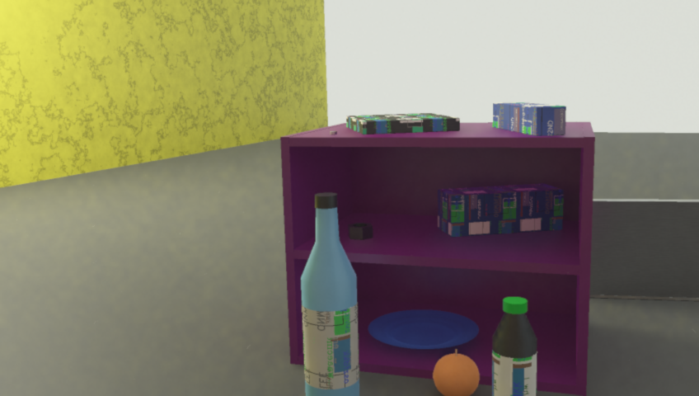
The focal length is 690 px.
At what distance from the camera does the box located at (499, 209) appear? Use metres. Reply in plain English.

Around 1.15 metres.

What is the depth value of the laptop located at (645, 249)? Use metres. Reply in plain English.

It's roughly 1.34 metres from the lens.

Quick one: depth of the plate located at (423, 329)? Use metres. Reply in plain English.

Looks like 1.21 metres.

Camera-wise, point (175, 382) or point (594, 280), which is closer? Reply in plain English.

Going with point (175, 382).

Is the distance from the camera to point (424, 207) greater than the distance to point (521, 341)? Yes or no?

yes

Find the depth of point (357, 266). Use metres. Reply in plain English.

Close to 1.39 metres.

